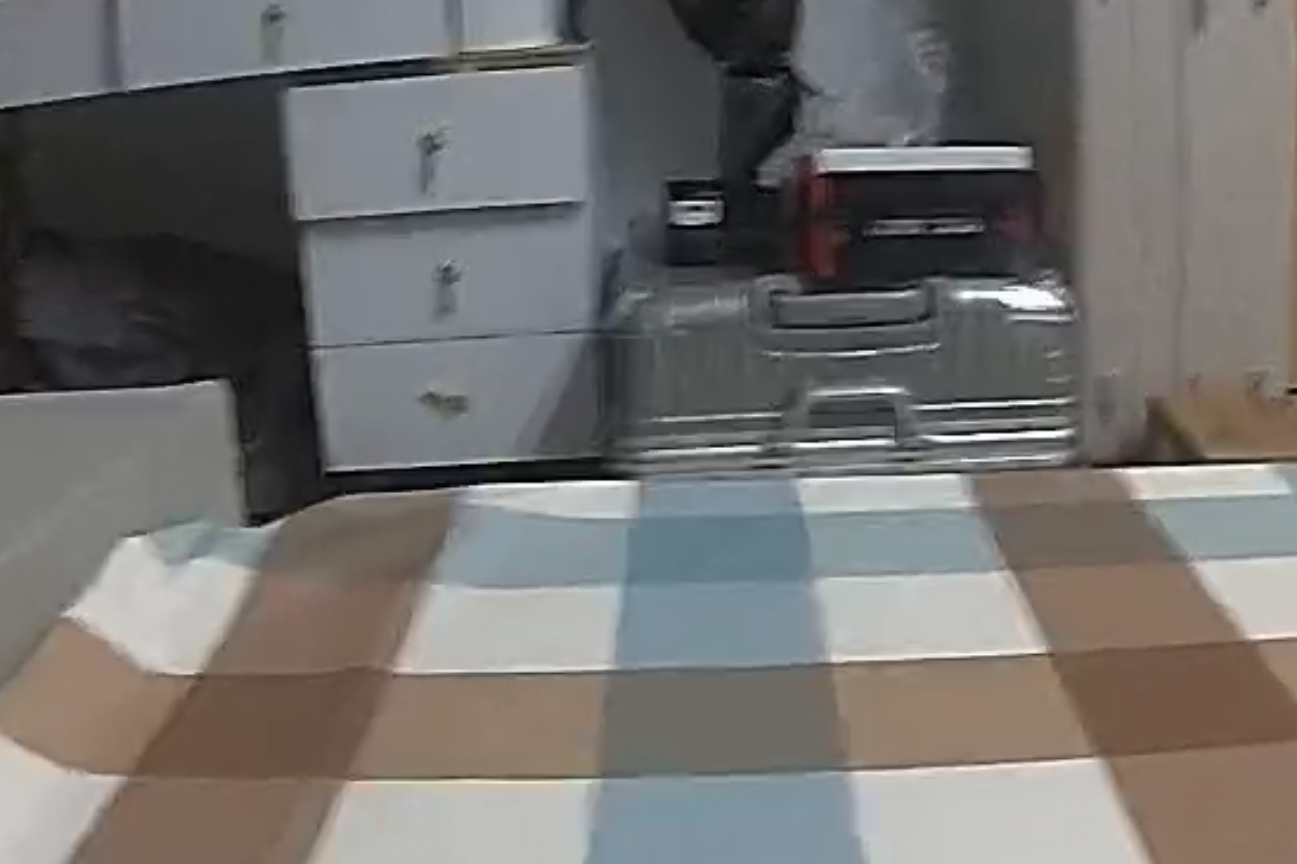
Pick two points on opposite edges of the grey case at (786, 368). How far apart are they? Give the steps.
Physical span ~ 46.9 cm
Edge pixels: (611, 368), (1080, 368)
Apparent span = 1080 - 611 = 469 px
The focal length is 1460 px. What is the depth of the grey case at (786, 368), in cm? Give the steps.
Distance from the camera = focal length * physical span / apparent span = 1460 * 46.9 / 469 = 146.0 cm
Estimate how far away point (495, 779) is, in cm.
36.1
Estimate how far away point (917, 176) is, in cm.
138.1
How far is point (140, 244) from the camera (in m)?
1.889
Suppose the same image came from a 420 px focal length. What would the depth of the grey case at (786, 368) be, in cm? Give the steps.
Distance from the camera = focal length * physical span / apparent span = 420 * 46.9 / 469 = 42.0 cm
